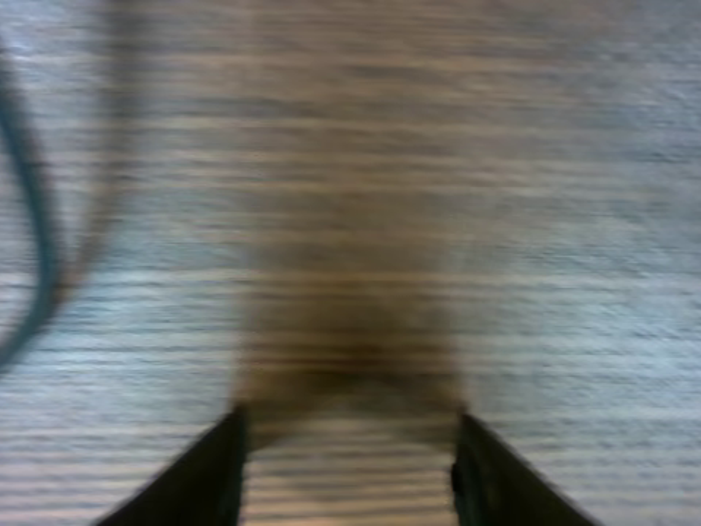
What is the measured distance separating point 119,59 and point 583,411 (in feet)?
0.335

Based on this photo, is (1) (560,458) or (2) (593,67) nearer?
(2) (593,67)

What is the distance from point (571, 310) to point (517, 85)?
41 mm

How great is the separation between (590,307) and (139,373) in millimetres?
83

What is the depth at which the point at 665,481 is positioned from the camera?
0.105 m

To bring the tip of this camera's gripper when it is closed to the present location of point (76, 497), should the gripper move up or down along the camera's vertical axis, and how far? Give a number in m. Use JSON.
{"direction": "down", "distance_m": 0.017}

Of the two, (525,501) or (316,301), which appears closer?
(525,501)

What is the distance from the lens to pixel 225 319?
8.3 centimetres

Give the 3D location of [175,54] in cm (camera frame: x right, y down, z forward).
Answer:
(-2.4, -2.8, 6.4)

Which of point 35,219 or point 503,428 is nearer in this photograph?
point 35,219

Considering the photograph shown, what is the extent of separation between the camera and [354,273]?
0.080m

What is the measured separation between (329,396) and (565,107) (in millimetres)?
64

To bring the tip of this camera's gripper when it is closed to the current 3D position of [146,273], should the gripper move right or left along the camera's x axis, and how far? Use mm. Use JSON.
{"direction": "left", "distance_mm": 34}

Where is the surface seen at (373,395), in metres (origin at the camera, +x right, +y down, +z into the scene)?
(0.004, 0.026, 0.092)

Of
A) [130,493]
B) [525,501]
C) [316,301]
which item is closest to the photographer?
[525,501]

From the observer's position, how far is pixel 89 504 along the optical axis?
10.6cm

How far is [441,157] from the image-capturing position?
71 mm

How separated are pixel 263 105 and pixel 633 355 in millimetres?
80

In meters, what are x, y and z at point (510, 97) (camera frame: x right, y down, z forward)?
(0.023, -0.024, 0.067)

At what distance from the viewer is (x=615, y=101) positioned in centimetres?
6.7

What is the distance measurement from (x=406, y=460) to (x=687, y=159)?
0.248 feet

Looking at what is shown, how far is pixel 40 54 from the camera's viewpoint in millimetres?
64

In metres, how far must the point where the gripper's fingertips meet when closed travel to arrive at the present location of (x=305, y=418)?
0.010

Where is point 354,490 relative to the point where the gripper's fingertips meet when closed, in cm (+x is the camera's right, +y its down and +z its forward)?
(0.1, 1.6, 1.0)

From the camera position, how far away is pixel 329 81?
66mm

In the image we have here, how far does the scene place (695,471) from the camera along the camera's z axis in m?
0.103

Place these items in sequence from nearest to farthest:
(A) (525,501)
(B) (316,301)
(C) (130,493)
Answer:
(A) (525,501) → (B) (316,301) → (C) (130,493)
